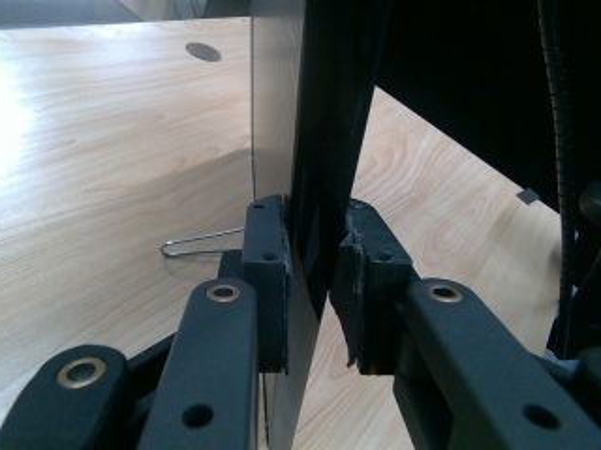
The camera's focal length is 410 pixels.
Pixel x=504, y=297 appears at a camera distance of 42.3 cm.
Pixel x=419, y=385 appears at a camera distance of 7.7 cm.
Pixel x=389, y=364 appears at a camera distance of 8.6 cm.
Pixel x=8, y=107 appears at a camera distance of 32.9 cm.
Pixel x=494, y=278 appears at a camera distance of 43.8 cm.
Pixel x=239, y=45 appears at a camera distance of 58.9 cm.
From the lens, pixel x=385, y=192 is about 46.9 cm away.
